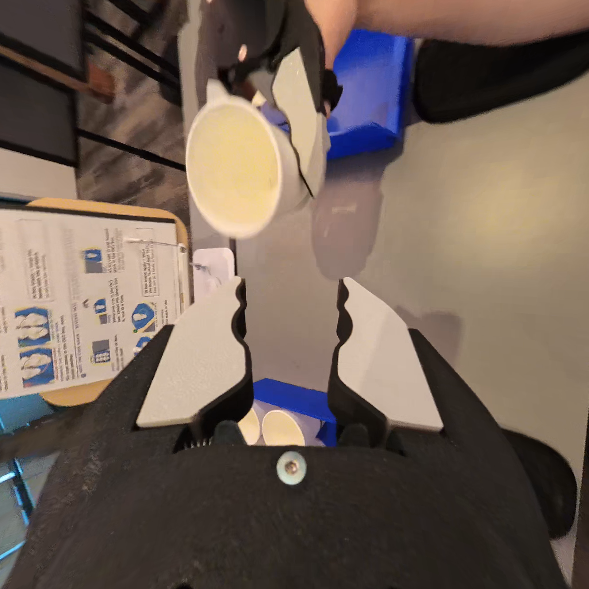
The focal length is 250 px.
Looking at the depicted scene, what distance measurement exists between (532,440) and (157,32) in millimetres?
2980

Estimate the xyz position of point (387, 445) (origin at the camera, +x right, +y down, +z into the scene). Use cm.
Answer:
(2.4, 3.9, 6.4)

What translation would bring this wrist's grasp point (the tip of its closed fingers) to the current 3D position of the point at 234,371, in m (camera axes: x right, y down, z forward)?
(-0.017, 0.031, -0.070)

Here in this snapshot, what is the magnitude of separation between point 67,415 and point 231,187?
5771 millimetres

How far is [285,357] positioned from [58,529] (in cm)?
50.1

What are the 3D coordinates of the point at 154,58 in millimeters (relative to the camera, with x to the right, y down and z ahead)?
(-896, -1509, 1578)

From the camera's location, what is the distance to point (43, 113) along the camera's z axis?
30.13 inches

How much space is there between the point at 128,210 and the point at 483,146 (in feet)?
1.815

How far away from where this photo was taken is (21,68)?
2.337 ft

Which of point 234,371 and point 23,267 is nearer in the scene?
point 234,371

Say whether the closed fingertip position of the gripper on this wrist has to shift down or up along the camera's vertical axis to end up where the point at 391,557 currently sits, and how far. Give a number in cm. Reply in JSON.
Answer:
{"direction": "down", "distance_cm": 4.9}

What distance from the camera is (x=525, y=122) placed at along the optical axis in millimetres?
293

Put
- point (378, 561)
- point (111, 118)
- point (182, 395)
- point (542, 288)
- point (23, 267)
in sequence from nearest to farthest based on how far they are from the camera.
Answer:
point (378, 561)
point (182, 395)
point (542, 288)
point (23, 267)
point (111, 118)

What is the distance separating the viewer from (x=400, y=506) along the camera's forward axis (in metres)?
0.045

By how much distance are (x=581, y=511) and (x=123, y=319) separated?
1.424 meters

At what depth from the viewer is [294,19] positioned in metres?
0.158

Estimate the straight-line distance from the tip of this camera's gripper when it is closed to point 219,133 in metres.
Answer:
0.135

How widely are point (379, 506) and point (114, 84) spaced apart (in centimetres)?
350.8

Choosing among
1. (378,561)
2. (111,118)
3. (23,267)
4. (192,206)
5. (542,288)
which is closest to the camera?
(378,561)

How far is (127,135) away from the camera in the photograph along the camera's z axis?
231.1cm

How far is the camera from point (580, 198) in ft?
0.900

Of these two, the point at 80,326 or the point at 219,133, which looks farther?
the point at 80,326

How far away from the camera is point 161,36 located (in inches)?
72.47

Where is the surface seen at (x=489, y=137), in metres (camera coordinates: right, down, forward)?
(0.247, -0.199, 0.313)

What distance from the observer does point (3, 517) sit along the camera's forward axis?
118.83 inches

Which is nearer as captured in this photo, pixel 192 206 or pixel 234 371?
pixel 234 371

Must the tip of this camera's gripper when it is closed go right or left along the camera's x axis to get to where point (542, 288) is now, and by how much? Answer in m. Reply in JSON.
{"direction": "right", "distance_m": 0.300}
